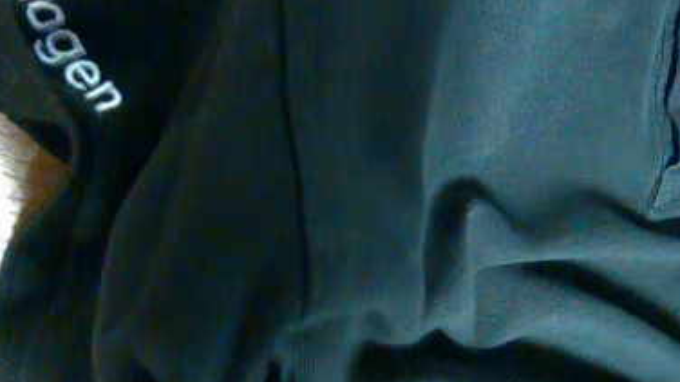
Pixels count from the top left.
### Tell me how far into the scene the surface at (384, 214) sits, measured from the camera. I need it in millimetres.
125 millimetres.

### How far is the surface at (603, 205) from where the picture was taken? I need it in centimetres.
Roughly 19.9 centimetres from the viewpoint.

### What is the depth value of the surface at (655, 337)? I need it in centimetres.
22.6 centimetres.

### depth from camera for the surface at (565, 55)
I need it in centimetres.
That's 16.4 centimetres.

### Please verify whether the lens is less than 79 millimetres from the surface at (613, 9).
Nope

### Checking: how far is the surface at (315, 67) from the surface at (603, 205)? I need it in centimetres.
Roughly 12.8 centimetres.

